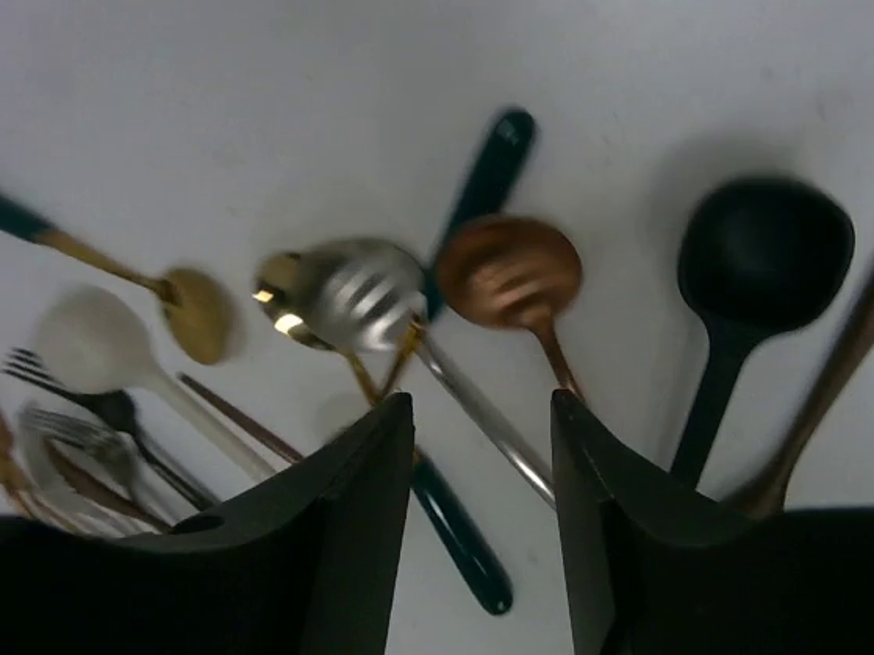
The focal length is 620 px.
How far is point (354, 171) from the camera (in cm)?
22.0
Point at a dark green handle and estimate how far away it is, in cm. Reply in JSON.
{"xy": [471, 538], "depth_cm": 26.9}
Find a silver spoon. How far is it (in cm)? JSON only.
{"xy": [368, 296], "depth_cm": 22.7}
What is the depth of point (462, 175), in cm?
21.0
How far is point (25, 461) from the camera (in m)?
0.320
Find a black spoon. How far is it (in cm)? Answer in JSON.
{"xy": [765, 257], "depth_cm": 17.0}
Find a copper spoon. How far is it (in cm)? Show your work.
Location: (508, 271)
Edges: (506, 329), (568, 239)
Size in pixels = sqrt((568 - 506)^2 + (329 - 239)^2) = 109 px
True size: about 3.7 cm
Depth = focal length * true size / size in pixels = 620 * 3.7 / 109 = 21.0 cm
